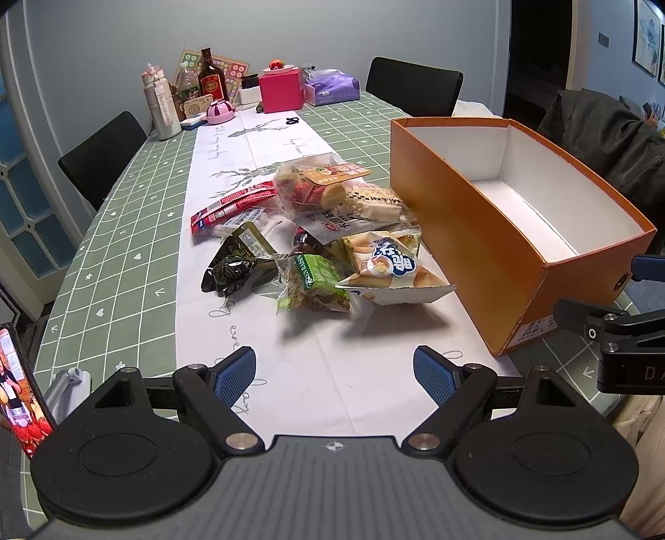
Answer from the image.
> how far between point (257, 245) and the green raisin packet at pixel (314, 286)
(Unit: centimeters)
12.5
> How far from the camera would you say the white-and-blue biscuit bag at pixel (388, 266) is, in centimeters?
26.0
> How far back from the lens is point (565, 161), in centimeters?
30.3
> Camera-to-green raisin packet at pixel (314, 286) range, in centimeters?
26.9
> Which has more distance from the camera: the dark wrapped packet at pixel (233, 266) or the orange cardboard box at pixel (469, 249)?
dark wrapped packet
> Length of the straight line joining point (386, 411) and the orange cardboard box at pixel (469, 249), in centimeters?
15.7
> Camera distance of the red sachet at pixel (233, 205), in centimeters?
40.0
